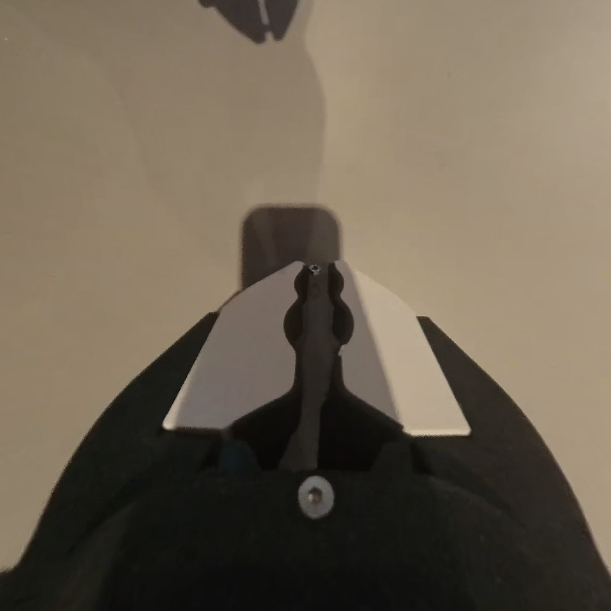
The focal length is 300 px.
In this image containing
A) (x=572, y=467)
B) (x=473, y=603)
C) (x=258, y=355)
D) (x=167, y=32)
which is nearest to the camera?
(x=473, y=603)

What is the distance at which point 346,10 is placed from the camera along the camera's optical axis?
0.152 m

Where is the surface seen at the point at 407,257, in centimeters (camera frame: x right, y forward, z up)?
(5.0, 14.3, 2.4)

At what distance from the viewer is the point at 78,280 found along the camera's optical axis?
15.0cm

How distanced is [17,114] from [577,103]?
28.8 cm

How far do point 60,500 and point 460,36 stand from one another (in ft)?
0.769

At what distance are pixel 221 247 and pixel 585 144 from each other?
18.9cm

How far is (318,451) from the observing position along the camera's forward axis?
0.140 metres

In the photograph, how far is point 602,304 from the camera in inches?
5.42

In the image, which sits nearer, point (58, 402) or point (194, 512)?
point (194, 512)

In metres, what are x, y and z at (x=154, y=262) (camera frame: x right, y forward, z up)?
(-0.072, 0.149, 0.021)

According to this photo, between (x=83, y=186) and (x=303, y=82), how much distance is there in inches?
4.85

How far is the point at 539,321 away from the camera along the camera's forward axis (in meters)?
0.139

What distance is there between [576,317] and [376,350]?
0.122 meters

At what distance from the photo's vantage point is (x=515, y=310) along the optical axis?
0.458 feet

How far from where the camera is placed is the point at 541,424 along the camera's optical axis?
13.6 centimetres

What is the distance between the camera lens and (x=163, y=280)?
0.486ft

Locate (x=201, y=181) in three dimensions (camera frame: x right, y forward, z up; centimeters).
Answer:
(-5.2, 15.0, 6.2)

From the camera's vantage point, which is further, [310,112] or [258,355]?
[310,112]

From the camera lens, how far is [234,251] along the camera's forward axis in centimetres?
14.7

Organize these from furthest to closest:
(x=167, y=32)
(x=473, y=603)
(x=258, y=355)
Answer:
(x=167, y=32)
(x=258, y=355)
(x=473, y=603)
